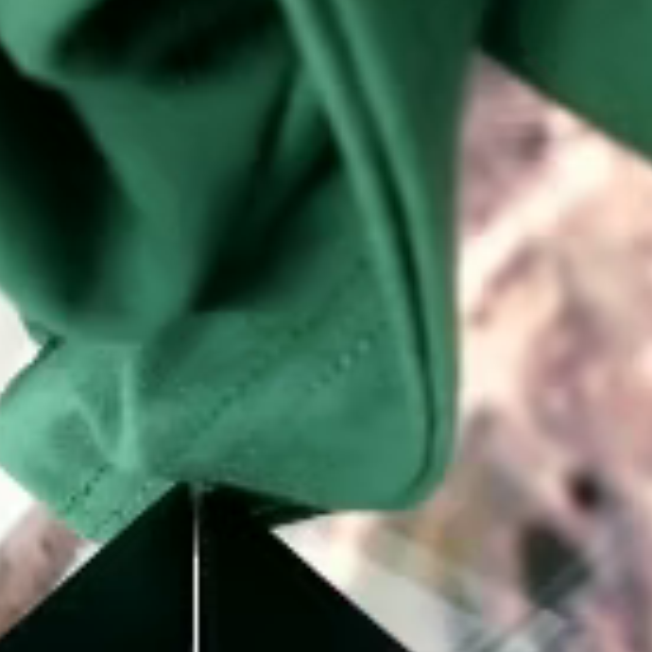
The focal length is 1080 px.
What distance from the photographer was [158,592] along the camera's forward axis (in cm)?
12.3

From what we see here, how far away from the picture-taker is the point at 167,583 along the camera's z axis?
0.127 meters

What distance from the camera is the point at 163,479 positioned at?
6.11 inches

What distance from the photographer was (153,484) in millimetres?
157

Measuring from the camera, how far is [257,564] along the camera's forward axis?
0.132m

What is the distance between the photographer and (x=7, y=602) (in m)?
0.298

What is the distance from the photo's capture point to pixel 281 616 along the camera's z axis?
0.118 m

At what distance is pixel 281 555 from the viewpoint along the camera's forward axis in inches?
5.33
